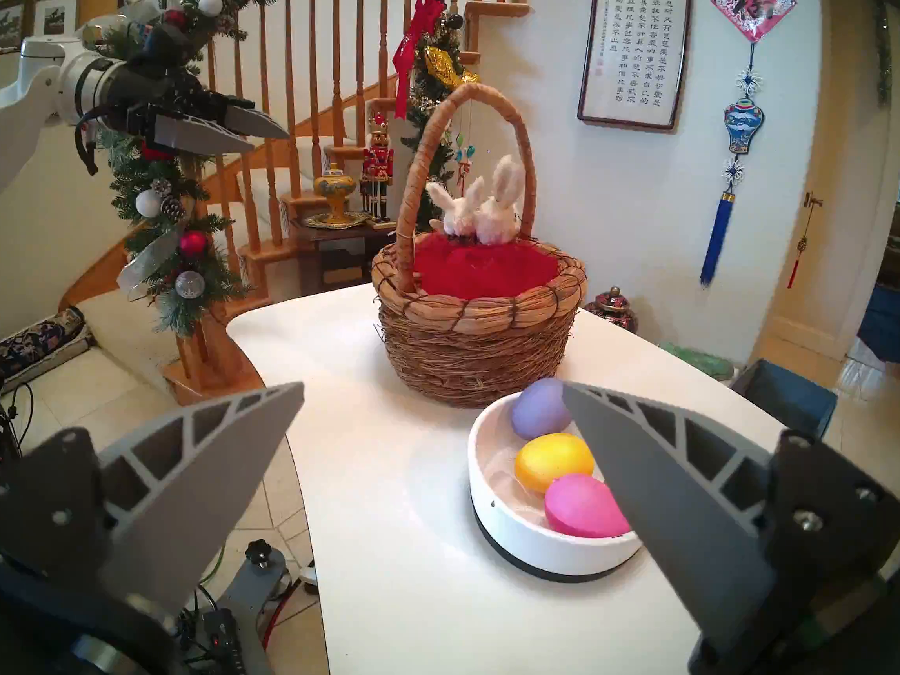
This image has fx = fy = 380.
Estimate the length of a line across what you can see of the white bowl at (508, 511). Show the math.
Real size ~ 12.0 cm
Edges: (471, 429), (595, 577)
Size in pixels = sqrt((595 - 471)**2 + (577 - 429)**2) = 193 px
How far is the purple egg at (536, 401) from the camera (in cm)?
27.0
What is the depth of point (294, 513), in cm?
104.4
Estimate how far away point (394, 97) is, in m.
1.446
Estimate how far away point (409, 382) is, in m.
0.380
